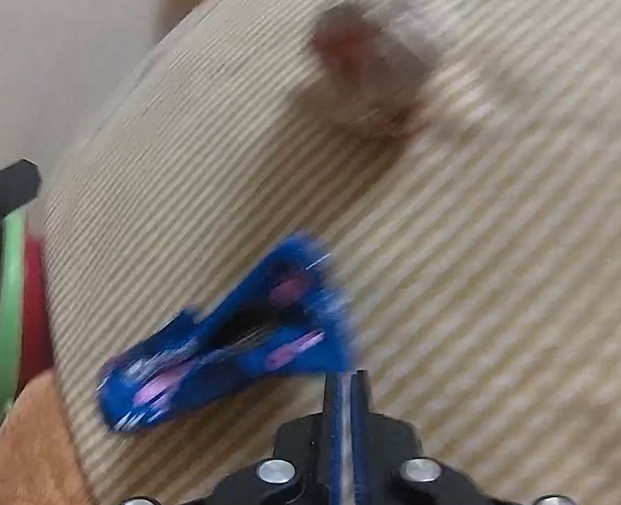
Q: distance from camera to the blue snack wrapper located at (232, 347)?
A: The blue snack wrapper located at (232, 347) sits about 184 mm away.
Q: Estimate depth: the checked tablecloth located at (587, 241).
A: Its depth is about 150 mm.
Q: closer one? point (76, 323) / the fuzzy tan cushion located at (27, 482)
A: The fuzzy tan cushion located at (27, 482) sits closer.
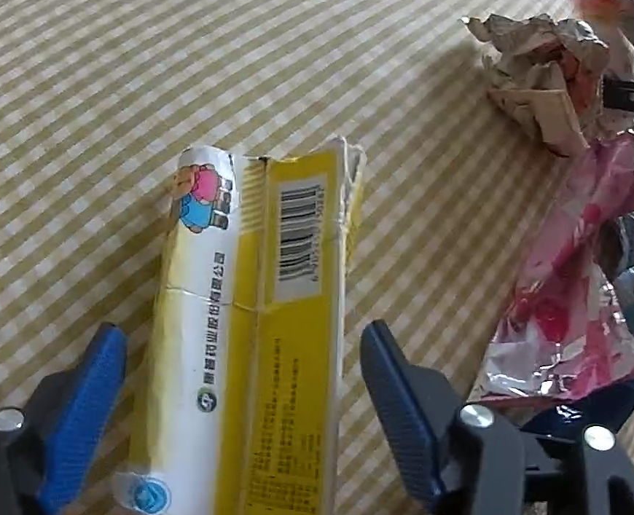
Q: distance from camera to point (441, 154)?
A: Point (441, 154) sits about 199 mm away.
Q: Estimate depth: the pink foil wrapper located at (576, 283).
A: Its depth is about 174 mm.
Q: closer one? point (26, 482) / the flattened yellow carton located at (248, 341)
A: Point (26, 482) sits closer.
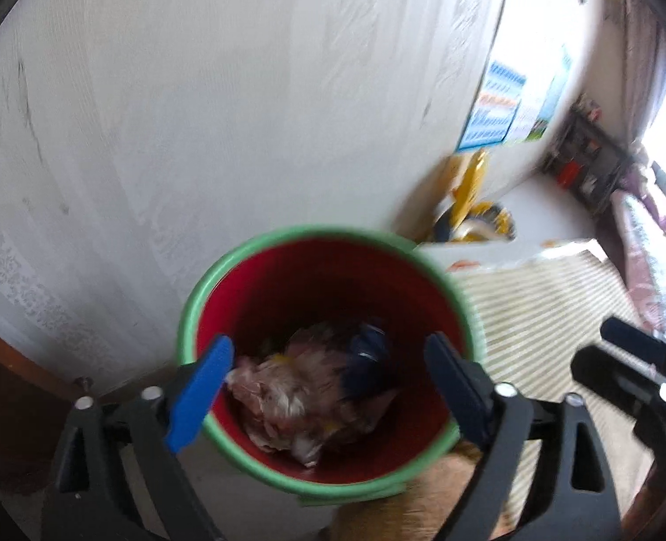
Q: distance from camera to the dark blue snack wrapper located at (368, 361)?
A: The dark blue snack wrapper located at (368, 361) sits about 318 mm away.
Q: Estimate depth: point (294, 361).
A: Its depth is about 291 mm.
Q: closer one? point (298, 84) / point (208, 290)
A: Point (208, 290) sits closer.
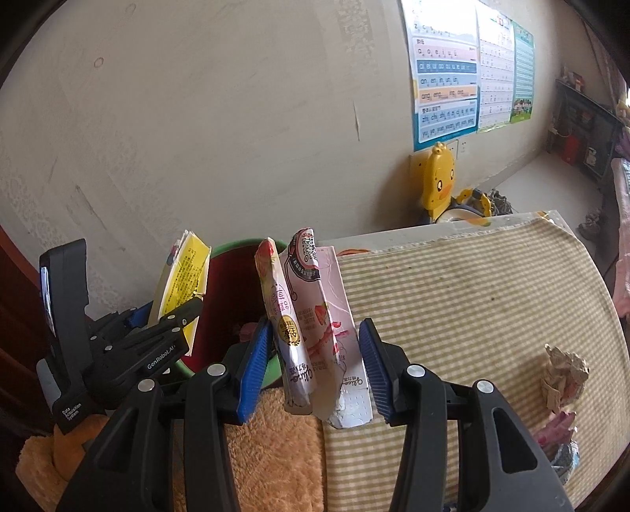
Q: distance from camera to the yellow duck toy located at (439, 181)?
A: The yellow duck toy located at (439, 181) sits about 617 mm away.
Q: Estimate depth: the crumpled pink strawberry carton located at (311, 315).
A: Its depth is about 119 mm.
Q: closer one? the yellow carton located at (183, 276) / point (161, 175)
A: The yellow carton located at (183, 276) sits closer.
